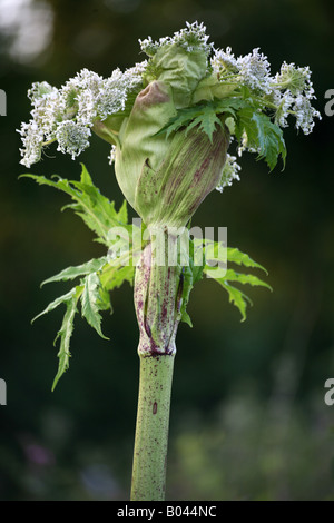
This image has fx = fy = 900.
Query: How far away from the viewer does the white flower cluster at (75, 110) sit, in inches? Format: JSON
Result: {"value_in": 37.8}
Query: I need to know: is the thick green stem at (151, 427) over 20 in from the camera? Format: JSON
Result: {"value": true}
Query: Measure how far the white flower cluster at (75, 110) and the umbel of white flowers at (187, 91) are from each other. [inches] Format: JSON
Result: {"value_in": 4.8}
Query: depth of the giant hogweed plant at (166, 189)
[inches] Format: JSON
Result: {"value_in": 37.1}
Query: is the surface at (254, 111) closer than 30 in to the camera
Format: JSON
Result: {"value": false}
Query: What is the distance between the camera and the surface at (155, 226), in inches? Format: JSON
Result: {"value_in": 37.5}
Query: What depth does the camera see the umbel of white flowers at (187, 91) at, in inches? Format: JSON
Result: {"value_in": 37.2}
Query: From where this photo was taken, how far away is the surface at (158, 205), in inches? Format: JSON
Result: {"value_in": 37.4}
